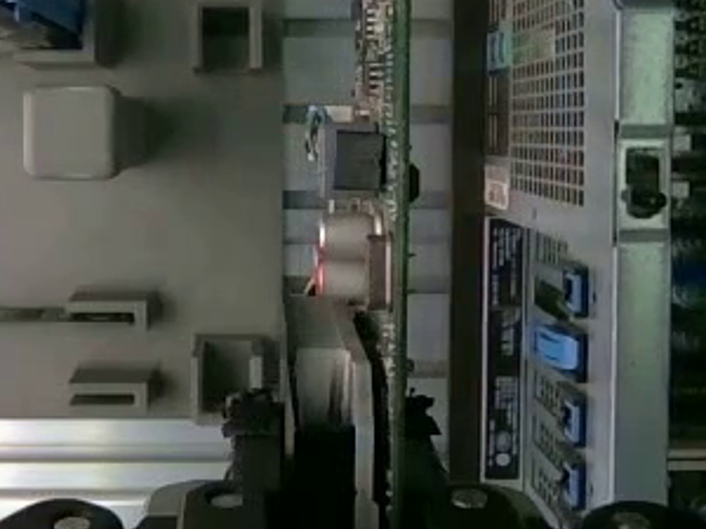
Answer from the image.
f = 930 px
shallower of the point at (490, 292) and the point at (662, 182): The point at (662, 182).
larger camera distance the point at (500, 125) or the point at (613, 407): The point at (500, 125).
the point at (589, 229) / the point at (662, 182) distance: 1.1 in.
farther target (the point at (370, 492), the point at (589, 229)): The point at (589, 229).
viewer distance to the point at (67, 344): 16.6 in.
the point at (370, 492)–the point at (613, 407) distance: 6.6 in.
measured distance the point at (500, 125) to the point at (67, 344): 8.5 in.
